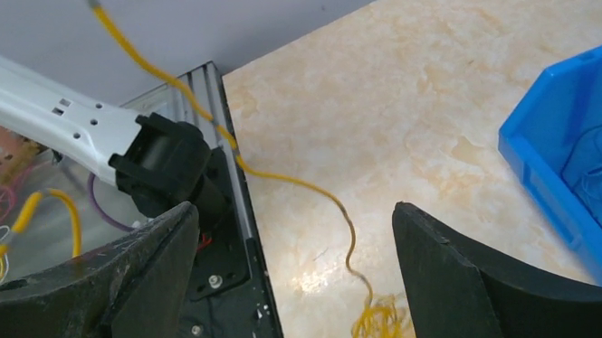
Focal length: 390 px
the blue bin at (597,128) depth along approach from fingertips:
172 mm.
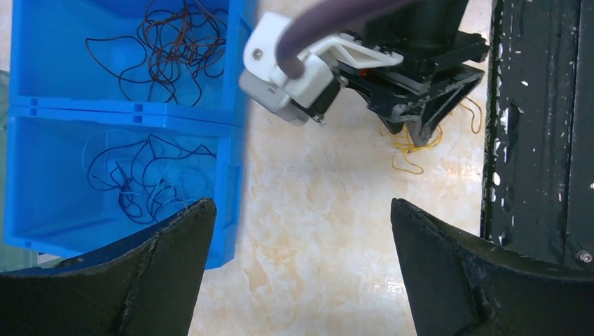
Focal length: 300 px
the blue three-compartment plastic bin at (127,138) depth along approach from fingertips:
216 mm.
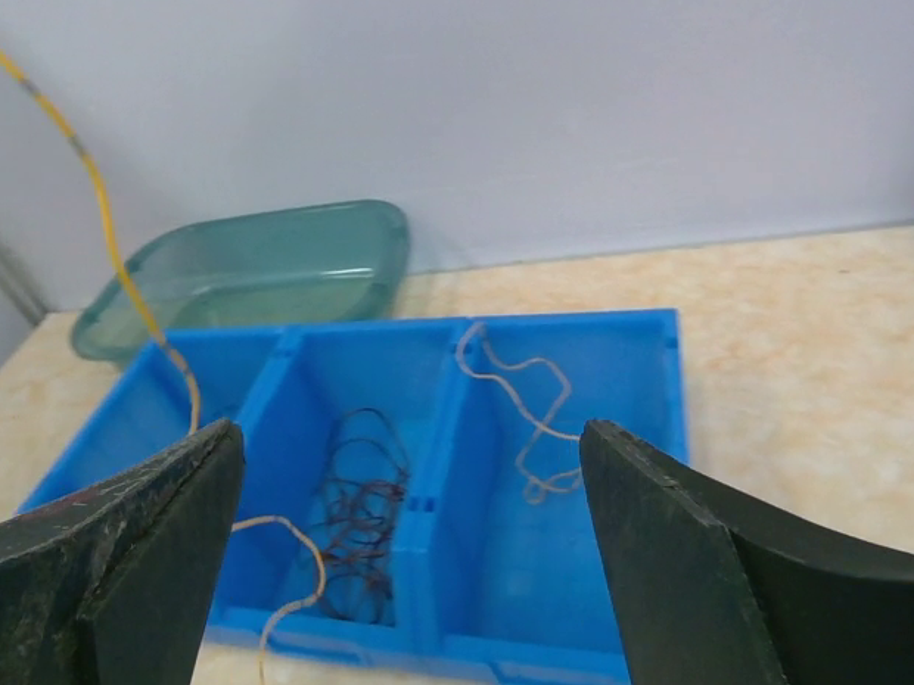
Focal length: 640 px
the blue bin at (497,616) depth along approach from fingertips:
54 mm.
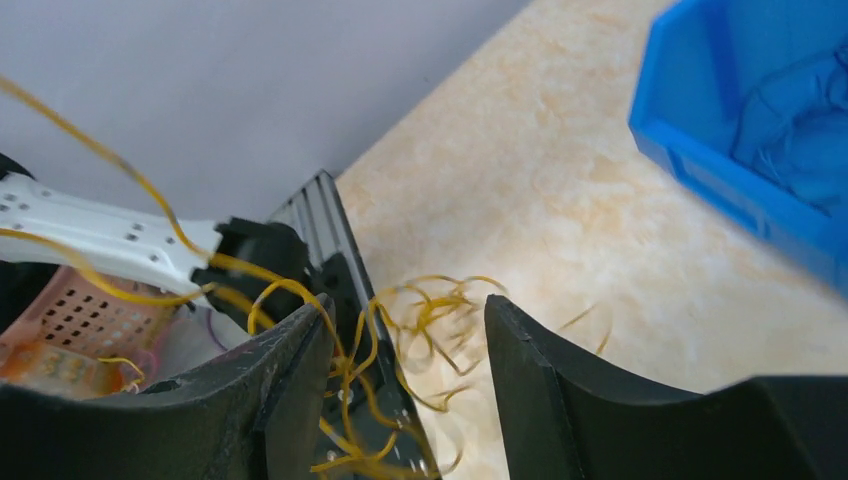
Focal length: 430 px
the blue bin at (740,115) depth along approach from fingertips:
186 mm.
